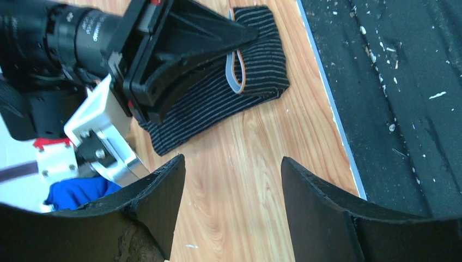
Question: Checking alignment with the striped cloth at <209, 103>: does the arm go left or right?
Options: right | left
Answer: left

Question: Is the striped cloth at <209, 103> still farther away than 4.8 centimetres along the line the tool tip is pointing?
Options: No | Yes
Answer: Yes

